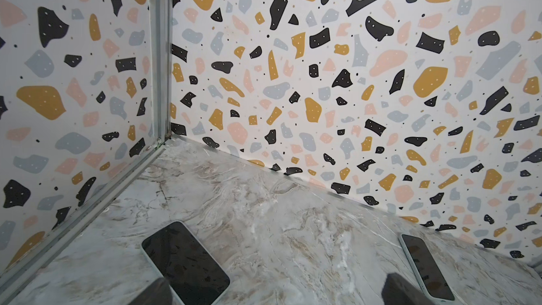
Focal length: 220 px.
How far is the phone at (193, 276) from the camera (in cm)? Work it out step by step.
Actual size: about 14.7 cm
Opposite edges: (157, 231), (215, 302)
Size in the image = sqrt((215 - 157)^2 + (302 - 231)^2) = 92 px
Distance from the camera = focal length * actual size / size in the image = 220 * 14.7 / 92 = 35.2 cm
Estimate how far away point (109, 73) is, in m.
0.395
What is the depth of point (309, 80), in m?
0.501
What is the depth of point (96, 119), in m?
0.398
